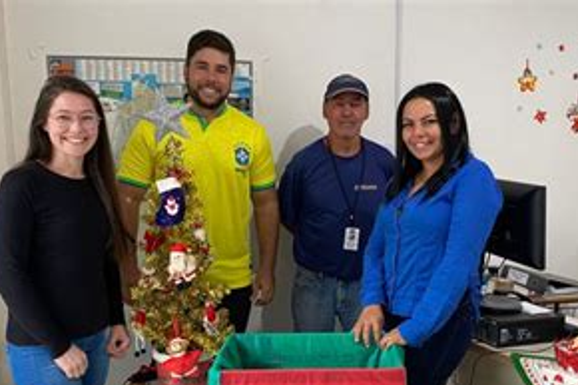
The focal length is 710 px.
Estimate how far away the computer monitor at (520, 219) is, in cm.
246.5
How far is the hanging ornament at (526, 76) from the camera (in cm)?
325.2
